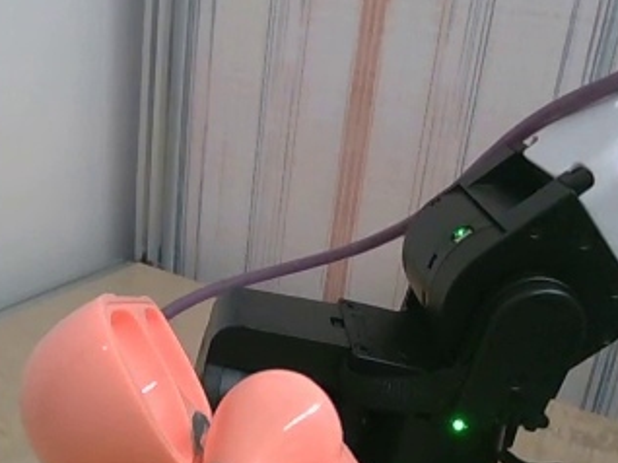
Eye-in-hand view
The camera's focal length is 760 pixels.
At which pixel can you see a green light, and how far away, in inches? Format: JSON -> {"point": [457, 428], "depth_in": 11}
